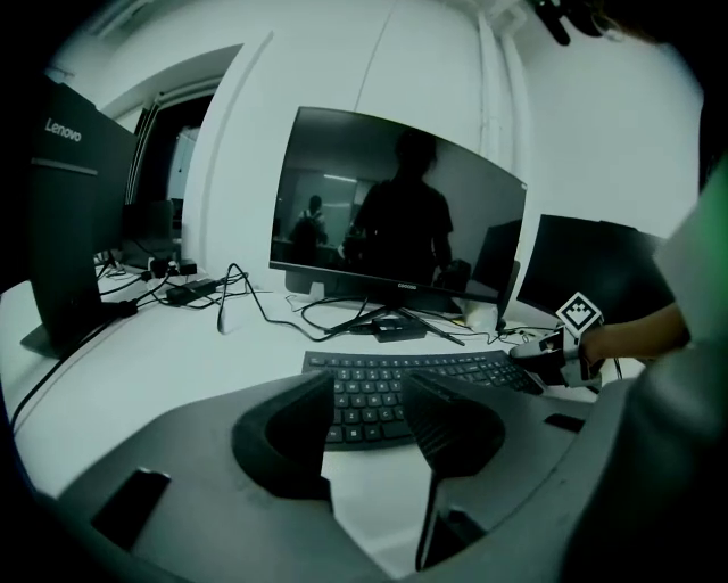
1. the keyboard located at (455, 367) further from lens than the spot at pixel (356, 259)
nope
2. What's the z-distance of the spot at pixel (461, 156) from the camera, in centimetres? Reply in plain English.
The spot at pixel (461, 156) lies at roughly 31.1 centimeters from the camera.
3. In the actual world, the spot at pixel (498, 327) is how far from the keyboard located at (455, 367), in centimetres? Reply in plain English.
The distance from the spot at pixel (498, 327) to the keyboard located at (455, 367) is 40.1 centimeters.
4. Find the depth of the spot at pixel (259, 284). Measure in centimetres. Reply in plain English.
Looking through the camera, the spot at pixel (259, 284) is about 53.6 centimeters away.
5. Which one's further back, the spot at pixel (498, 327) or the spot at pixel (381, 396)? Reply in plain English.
Given the spot at pixel (498, 327) and the spot at pixel (381, 396), the farther one from the lens is the spot at pixel (498, 327).
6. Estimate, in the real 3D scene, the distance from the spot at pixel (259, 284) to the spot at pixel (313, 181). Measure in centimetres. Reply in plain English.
In the real scene, the spot at pixel (259, 284) and the spot at pixel (313, 181) are separated by 40.3 centimeters, point to point.
